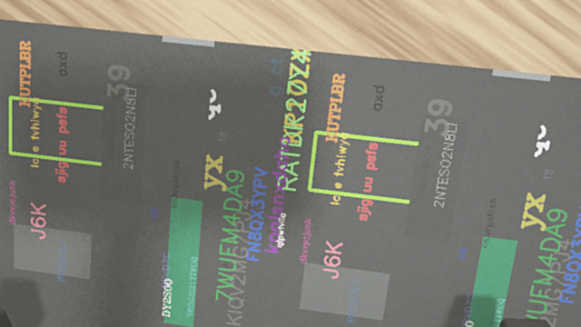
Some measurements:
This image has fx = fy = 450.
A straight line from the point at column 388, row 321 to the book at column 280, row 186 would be 46 millimeters long.
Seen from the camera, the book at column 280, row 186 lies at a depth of 115 millimeters.
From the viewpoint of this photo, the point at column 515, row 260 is 113 millimeters away.
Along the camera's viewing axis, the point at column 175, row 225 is 119 millimeters out.
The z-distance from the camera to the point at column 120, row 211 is 120 millimeters.
